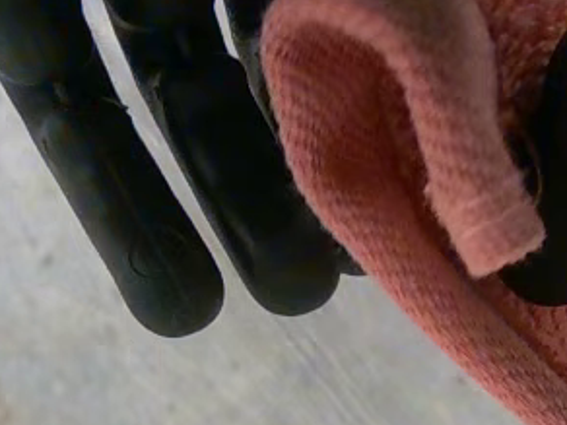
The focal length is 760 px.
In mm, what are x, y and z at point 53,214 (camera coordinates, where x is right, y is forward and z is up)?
(-203, 717, -4)

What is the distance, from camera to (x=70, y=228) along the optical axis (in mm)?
717

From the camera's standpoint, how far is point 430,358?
0.75m

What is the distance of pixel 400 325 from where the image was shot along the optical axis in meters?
0.75

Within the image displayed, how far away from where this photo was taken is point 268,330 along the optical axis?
72.7 centimetres

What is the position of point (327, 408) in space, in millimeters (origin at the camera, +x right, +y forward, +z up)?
(42, 719, -189)

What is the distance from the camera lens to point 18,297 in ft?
2.28

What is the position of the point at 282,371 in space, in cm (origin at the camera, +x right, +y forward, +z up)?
(0.0, 72.0, -15.2)

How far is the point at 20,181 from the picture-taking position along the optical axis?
719 mm

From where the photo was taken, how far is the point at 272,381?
2.349 ft

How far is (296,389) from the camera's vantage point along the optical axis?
2.355 ft

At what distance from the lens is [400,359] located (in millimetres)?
744
